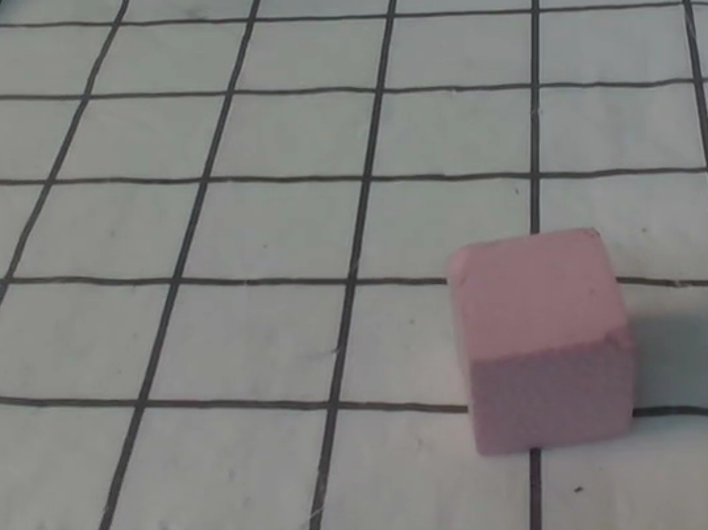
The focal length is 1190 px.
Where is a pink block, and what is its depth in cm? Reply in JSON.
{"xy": [534, 291], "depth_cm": 25.6}
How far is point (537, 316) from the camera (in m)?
0.25
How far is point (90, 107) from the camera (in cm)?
38.5
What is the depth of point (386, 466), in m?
0.27
